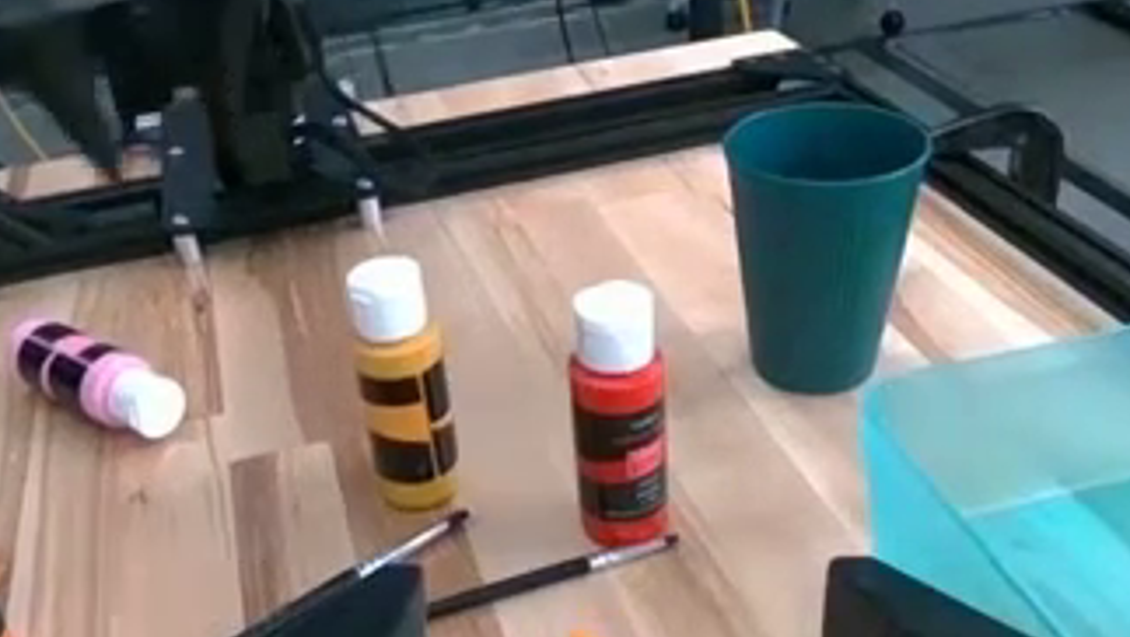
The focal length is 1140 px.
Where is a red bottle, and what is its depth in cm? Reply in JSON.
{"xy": [617, 407], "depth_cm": 39.0}
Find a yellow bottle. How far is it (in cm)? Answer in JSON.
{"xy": [404, 379], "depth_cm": 42.0}
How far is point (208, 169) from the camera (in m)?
0.67
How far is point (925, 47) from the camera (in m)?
3.25
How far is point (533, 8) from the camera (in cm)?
380.6
